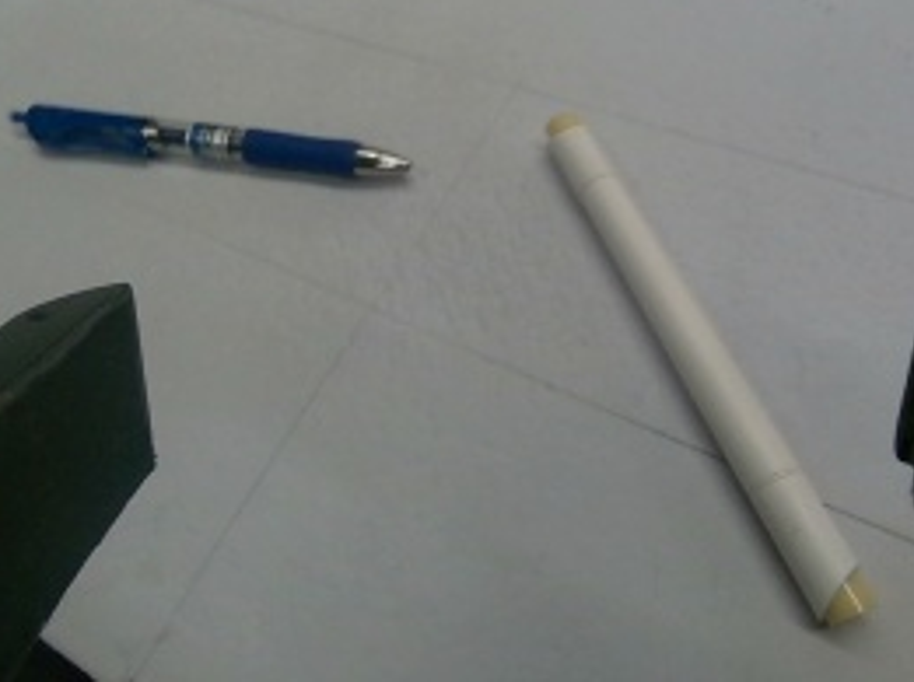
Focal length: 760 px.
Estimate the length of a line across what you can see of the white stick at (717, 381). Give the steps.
True size ~ 14.7 cm
Endpoints: (566, 116), (853, 617)
Size in the image = sqrt((853 - 566)**2 + (617 - 116)**2) = 577 px
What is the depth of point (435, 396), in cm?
19.9
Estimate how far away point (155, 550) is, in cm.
18.7
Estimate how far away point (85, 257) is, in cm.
24.0
